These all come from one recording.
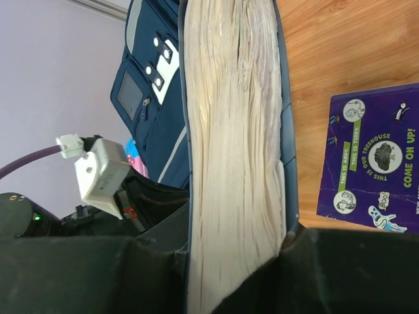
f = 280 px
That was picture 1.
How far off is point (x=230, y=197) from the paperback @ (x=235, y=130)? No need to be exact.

0.02 m.

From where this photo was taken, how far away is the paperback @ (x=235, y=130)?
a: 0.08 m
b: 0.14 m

a: 0.08 m

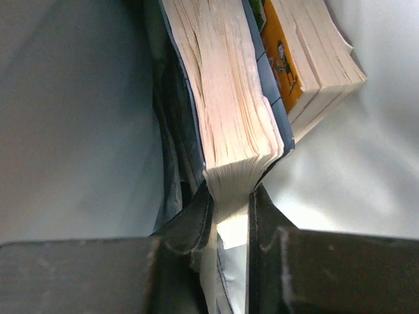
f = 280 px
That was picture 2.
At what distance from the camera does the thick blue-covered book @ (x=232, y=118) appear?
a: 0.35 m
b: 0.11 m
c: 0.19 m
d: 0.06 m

b: 0.11 m

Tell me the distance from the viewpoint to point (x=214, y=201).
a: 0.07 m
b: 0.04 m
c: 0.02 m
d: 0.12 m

d: 0.12 m

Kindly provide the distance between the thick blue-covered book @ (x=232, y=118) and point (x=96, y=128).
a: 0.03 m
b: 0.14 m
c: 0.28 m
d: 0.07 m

b: 0.14 m

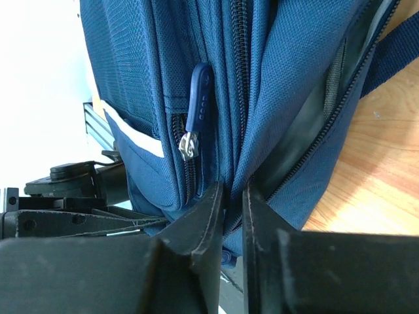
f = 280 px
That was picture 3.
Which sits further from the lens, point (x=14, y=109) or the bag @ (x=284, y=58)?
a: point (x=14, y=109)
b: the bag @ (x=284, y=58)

a: point (x=14, y=109)

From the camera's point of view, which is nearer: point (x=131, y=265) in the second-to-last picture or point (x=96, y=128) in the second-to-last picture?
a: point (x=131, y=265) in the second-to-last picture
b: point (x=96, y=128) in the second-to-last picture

a: point (x=131, y=265) in the second-to-last picture

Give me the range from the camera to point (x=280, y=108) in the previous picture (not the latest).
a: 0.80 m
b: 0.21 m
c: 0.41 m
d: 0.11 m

d: 0.11 m

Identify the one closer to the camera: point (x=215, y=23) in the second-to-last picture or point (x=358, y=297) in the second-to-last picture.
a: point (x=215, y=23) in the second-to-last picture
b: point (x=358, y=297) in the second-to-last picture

b: point (x=358, y=297) in the second-to-last picture

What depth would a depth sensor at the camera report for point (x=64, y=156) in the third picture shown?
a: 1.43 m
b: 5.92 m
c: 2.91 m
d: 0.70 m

d: 0.70 m

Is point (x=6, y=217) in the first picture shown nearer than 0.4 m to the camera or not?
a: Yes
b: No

a: Yes

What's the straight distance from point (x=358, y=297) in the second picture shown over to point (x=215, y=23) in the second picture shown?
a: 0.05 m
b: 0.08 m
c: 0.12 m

c: 0.12 m

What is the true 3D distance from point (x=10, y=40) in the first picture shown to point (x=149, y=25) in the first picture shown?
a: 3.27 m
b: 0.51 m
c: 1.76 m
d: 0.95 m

b: 0.51 m

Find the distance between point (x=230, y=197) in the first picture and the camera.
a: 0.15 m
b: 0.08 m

b: 0.08 m

